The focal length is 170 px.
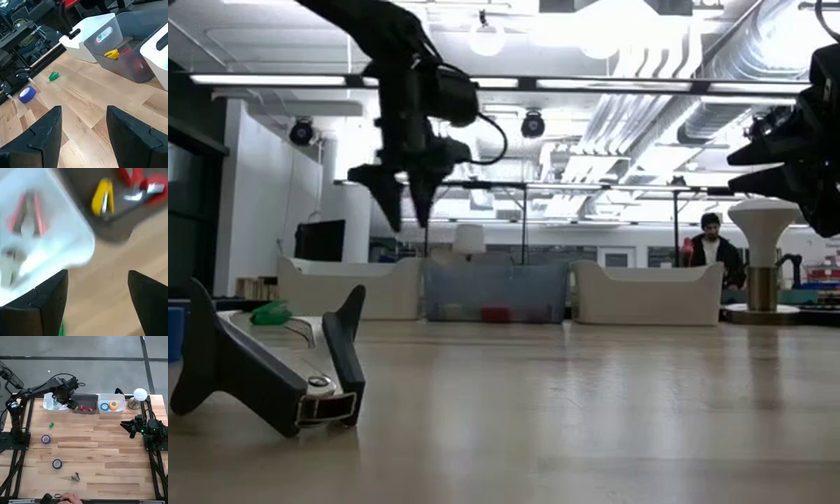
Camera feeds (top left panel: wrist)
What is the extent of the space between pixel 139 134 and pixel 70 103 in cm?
36.1

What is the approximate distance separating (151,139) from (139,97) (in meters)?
0.267

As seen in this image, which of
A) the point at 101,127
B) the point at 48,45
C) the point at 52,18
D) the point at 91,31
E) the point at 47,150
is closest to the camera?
the point at 47,150

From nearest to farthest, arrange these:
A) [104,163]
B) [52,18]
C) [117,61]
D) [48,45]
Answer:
[104,163] → [117,61] → [52,18] → [48,45]

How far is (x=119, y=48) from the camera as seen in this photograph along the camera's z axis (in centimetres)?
49.7

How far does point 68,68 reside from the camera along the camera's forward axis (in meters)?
0.595

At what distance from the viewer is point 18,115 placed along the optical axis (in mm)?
528

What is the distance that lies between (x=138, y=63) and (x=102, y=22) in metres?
0.295

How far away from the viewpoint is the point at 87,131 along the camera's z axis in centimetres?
32.3

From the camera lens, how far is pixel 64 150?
318 millimetres

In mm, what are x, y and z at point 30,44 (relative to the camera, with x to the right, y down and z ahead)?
(-1080, -801, 3371)

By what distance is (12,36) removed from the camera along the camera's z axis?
1.177m

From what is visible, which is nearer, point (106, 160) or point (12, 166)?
point (12, 166)

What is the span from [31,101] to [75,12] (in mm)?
3221

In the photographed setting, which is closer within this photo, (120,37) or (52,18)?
(52,18)

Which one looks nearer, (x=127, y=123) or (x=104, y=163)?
(x=127, y=123)

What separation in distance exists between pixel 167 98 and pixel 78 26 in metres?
0.467

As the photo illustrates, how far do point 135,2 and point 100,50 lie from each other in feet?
11.432

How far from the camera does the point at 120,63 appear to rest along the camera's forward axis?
339 millimetres

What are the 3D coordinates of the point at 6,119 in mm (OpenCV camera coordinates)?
(-261, 117, 556)

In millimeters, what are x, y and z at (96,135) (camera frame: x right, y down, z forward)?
(21, 90, 306)

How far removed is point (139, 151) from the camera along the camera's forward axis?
6.7 centimetres

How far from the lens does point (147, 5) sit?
119.29 inches
